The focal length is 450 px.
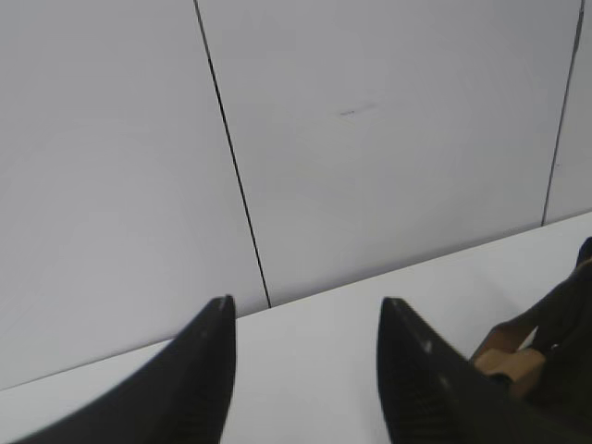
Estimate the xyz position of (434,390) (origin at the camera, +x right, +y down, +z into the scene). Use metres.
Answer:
(0.023, 0.031, 0.077)

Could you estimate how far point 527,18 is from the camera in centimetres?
52.5

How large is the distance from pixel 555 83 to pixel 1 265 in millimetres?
677

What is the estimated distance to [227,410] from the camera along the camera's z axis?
4.34 inches

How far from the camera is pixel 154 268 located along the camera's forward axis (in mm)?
527

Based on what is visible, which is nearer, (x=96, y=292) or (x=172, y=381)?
(x=172, y=381)

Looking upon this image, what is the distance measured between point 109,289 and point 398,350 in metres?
0.49

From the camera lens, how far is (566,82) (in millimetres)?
588

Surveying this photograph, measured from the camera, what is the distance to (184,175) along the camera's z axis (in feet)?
1.59

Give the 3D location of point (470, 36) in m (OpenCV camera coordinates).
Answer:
(0.193, -0.193, 0.513)

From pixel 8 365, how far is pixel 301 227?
1.224 feet

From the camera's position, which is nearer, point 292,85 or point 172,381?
point 172,381

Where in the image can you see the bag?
(554, 341)

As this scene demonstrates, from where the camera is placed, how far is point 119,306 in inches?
21.07

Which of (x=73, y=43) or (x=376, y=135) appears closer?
(x=73, y=43)

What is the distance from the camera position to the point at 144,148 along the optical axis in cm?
45.6

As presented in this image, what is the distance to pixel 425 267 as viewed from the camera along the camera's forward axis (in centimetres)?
62.3

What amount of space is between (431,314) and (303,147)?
0.25 metres
